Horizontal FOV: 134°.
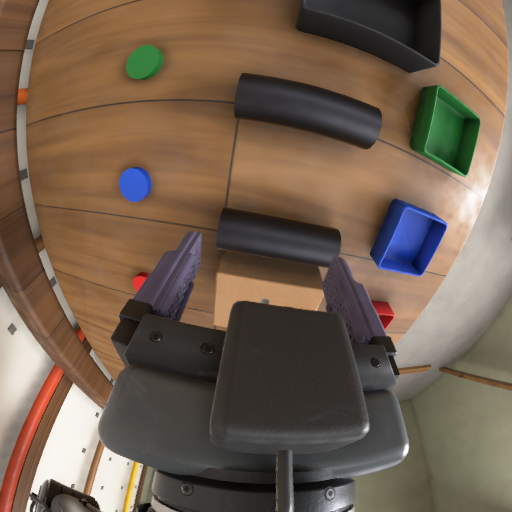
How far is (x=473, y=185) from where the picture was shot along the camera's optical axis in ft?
0.599

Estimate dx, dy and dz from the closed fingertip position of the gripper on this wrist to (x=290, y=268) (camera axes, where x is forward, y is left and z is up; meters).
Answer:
(0.073, -0.030, -0.010)

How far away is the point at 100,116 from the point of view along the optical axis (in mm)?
173

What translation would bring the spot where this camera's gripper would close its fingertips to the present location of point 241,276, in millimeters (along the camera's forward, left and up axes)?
(48, 21, -16)

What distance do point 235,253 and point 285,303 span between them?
7.6 centimetres

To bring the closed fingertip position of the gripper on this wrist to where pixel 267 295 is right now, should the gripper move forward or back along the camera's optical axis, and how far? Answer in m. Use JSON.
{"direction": "forward", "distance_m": 0.058}

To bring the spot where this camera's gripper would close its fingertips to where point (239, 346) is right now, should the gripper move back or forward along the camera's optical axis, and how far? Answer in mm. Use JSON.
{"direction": "back", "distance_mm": 115}

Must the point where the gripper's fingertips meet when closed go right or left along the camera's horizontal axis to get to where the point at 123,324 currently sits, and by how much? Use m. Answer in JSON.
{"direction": "left", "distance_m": 0.060}

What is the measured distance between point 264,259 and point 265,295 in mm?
42

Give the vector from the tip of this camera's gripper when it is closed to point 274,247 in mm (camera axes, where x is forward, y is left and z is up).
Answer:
(47, -10, 11)

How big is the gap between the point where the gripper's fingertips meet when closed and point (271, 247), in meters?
0.049

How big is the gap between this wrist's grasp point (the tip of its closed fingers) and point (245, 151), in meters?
0.115

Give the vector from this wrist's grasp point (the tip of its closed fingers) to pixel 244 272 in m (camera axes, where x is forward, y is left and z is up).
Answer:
(0.054, 0.018, -0.013)

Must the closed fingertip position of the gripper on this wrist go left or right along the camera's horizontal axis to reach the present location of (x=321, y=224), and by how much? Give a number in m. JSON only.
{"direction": "right", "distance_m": 0.066}

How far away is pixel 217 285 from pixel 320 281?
0.105m

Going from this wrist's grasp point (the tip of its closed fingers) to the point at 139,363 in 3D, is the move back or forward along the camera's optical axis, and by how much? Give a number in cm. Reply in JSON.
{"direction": "back", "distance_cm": 10.2}

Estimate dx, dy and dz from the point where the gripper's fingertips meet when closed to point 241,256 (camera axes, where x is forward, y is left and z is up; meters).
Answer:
(0.077, 0.023, 0.003)

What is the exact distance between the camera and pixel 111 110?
171 millimetres

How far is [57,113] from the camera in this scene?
161 mm

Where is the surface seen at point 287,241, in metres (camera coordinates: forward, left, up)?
(0.203, -0.029, 0.014)
